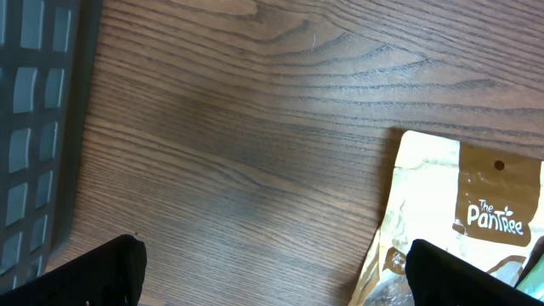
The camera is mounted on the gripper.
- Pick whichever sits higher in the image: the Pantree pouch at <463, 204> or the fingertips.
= the Pantree pouch at <463, 204>
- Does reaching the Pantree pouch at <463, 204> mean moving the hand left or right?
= right
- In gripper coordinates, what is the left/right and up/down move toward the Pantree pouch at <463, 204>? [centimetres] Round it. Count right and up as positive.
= (13, -4)
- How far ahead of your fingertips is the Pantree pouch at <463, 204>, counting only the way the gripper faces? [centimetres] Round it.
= 9
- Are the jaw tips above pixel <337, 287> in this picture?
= yes
